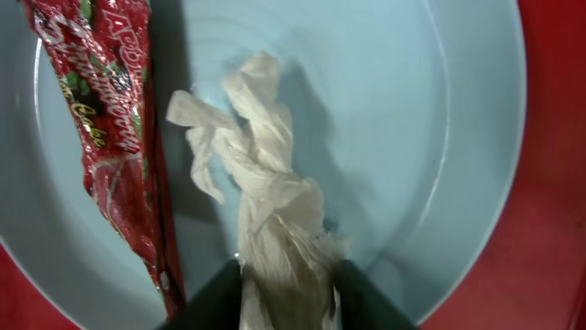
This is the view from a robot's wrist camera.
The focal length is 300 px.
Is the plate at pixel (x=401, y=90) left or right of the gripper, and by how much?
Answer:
3.3 cm to the right, approximately.
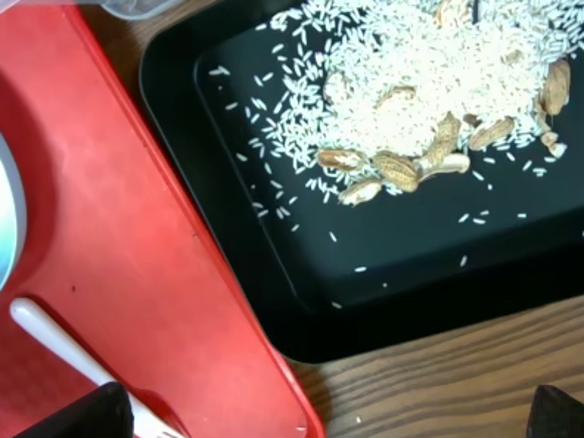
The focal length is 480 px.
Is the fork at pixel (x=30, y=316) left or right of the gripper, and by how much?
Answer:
20.3 cm to the left, approximately.
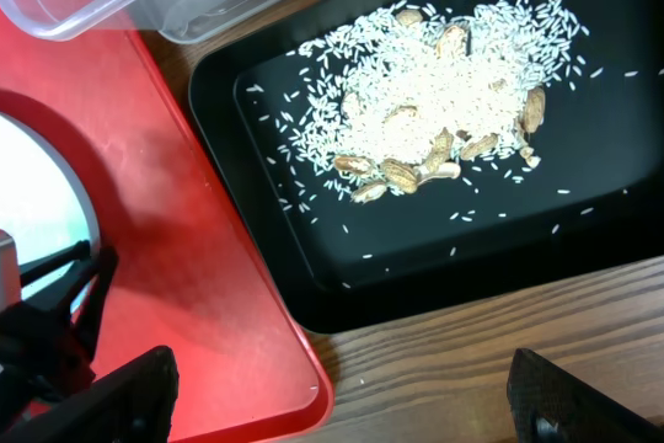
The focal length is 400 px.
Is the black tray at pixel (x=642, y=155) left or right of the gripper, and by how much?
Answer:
17.8 cm to the right, approximately.
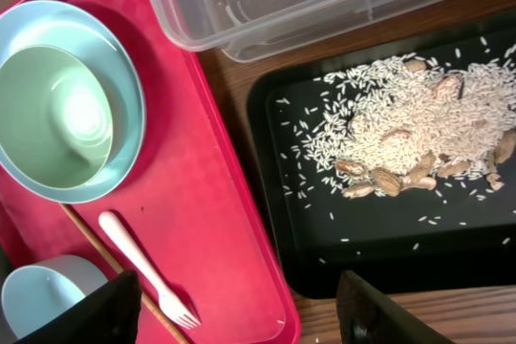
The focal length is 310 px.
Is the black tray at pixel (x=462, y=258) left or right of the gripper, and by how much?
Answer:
18.7 cm to the right, approximately.
